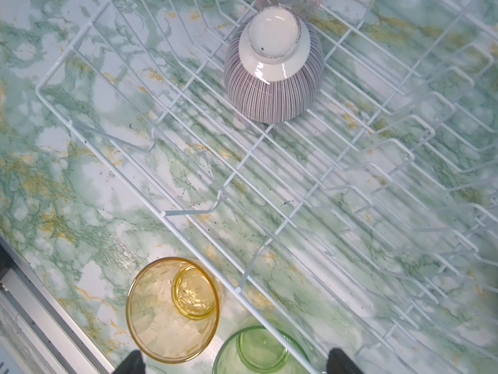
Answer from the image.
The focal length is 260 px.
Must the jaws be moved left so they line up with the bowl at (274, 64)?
No.
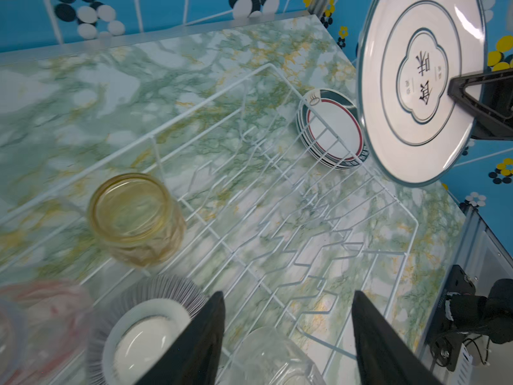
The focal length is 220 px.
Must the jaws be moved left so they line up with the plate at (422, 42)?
No.
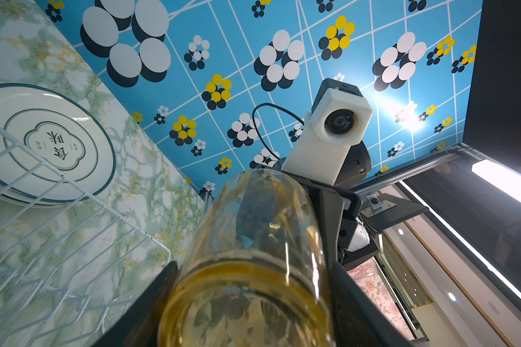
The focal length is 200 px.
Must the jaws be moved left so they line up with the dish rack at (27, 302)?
Yes.
